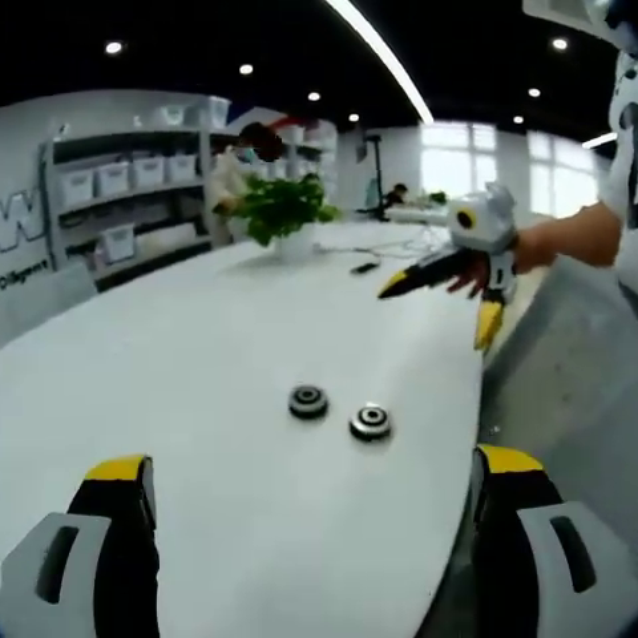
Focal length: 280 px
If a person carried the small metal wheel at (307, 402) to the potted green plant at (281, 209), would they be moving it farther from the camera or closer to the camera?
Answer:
farther
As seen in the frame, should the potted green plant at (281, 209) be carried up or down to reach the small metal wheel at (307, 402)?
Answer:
down
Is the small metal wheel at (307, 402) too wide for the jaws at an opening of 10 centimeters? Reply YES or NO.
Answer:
NO
